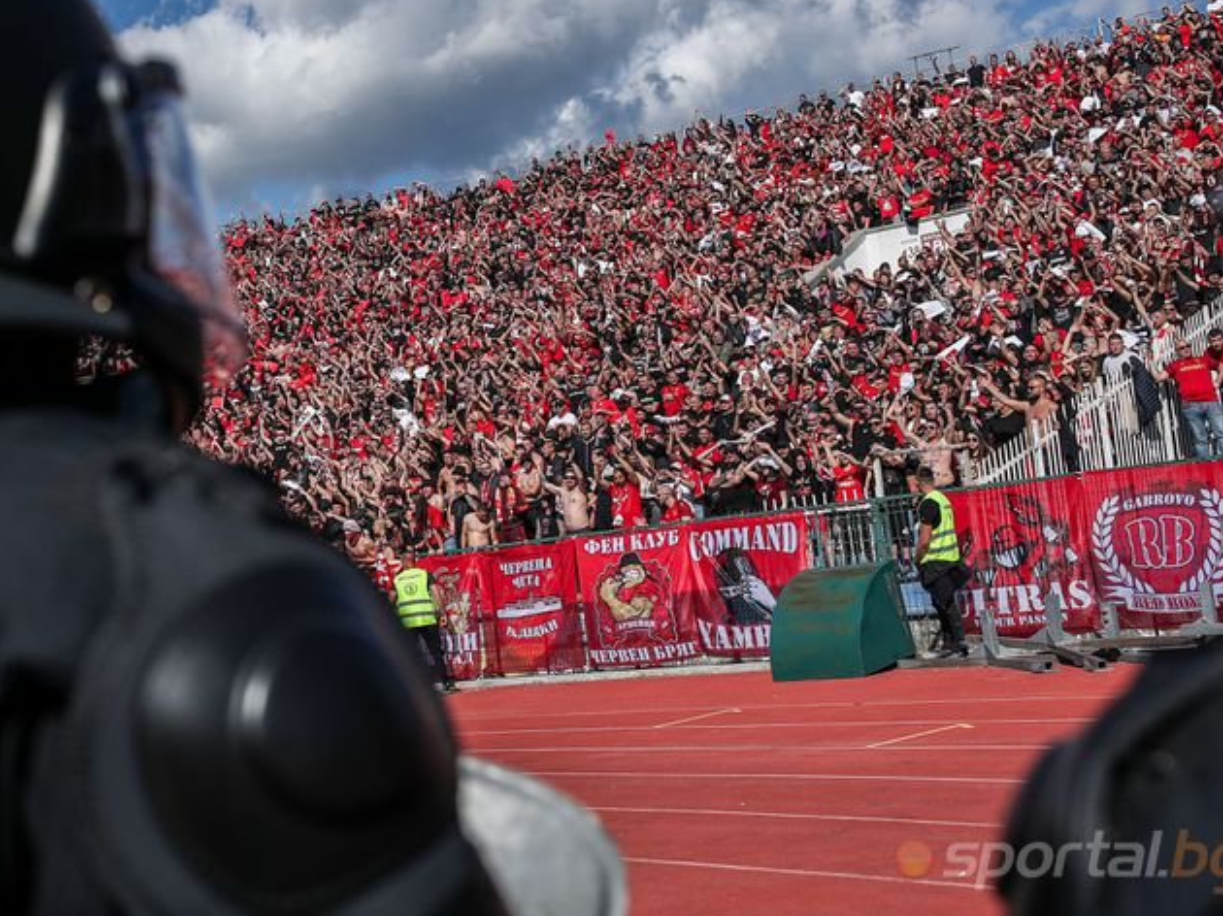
The distance from the camera to the helmet visor comes out to 46.3 inches.
Along the camera's viewing axis, the spot at <117, 92> is 44.6 inches out.
The spot at <222, 753> lies at roughly 41.7 inches from the camera.
The spot at <32, 588> appears at a camera distance of 42.1 inches.
The range from the camera to the spot at <80, 530> is 42.3 inches.
